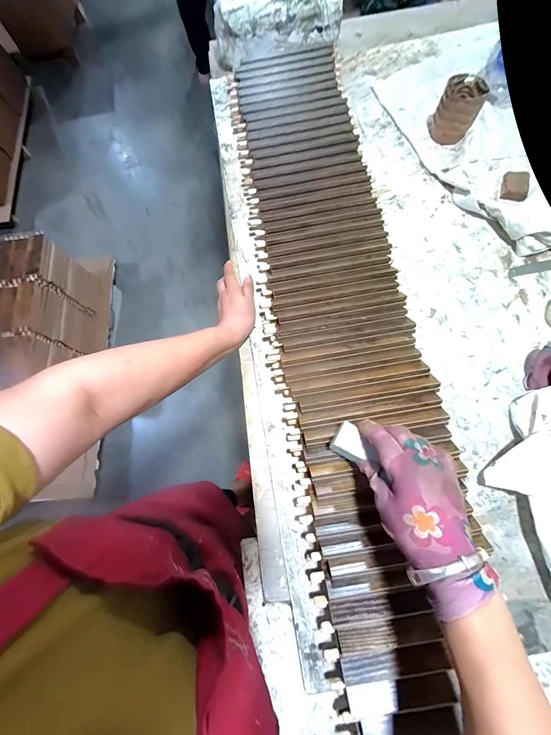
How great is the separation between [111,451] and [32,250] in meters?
0.937

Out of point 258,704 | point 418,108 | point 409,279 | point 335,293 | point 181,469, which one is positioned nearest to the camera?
point 258,704

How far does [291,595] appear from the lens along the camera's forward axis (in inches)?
13.93

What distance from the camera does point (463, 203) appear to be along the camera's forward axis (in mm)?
464

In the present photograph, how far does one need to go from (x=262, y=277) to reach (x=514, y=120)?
56.8 cm

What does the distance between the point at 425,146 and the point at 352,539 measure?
2.209ft

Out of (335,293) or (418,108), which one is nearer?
(335,293)

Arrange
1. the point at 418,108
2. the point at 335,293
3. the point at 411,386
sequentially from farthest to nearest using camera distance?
the point at 418,108
the point at 335,293
the point at 411,386

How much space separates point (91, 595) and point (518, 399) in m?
0.519

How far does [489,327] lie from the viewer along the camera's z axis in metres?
0.426

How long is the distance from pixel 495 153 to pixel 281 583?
30.94 inches

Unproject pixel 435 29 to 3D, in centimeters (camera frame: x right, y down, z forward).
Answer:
(33.7, -71.0, 57.4)

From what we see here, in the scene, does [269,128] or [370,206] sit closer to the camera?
[370,206]

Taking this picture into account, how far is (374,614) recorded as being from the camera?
30.8cm

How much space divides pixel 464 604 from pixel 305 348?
0.945 ft

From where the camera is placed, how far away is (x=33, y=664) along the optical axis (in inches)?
5.11

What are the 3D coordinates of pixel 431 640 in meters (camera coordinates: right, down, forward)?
(0.170, 0.296, 0.297)

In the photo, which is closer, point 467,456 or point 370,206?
point 467,456

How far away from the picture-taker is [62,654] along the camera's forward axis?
0.138 metres

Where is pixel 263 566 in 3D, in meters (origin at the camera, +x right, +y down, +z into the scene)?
(-0.016, 0.266, 0.366)

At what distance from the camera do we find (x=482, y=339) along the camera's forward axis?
0.423 metres

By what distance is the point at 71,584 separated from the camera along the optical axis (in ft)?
0.530

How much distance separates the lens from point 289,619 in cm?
35.8
